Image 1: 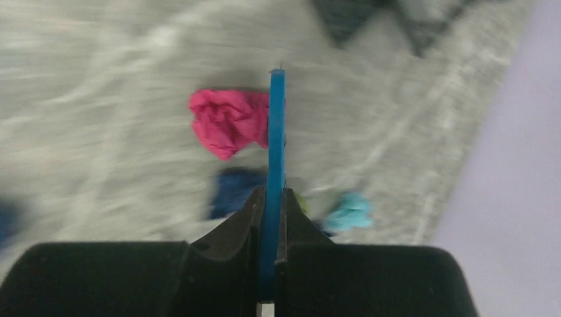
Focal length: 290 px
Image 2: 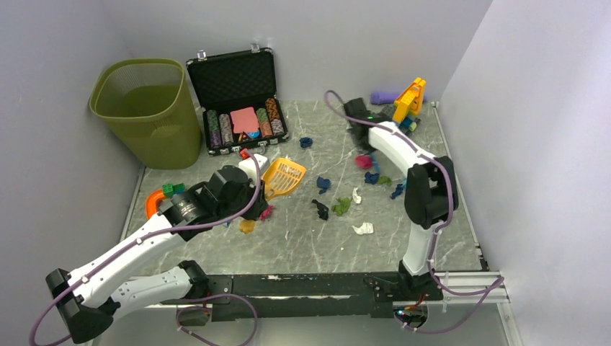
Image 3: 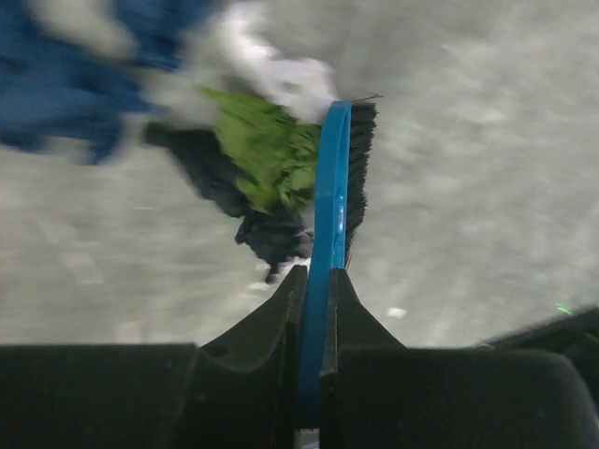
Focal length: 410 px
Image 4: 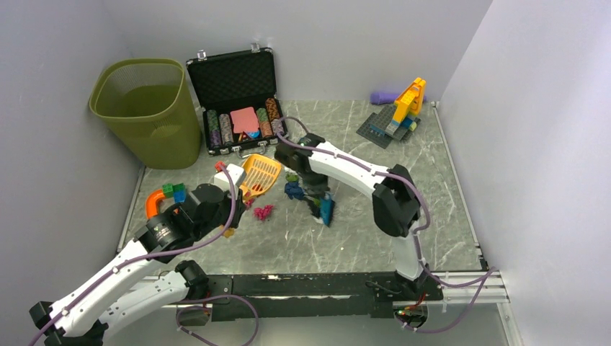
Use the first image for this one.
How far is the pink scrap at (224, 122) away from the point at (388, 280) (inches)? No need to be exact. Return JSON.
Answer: {"answer_in": 7}
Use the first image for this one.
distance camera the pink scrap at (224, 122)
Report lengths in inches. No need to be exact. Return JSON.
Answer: {"answer_in": 8}
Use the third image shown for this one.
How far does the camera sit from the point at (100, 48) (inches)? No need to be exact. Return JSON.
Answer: {"answer_in": 7}
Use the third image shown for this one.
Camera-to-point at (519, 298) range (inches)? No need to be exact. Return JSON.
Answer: {"answer_in": 13}
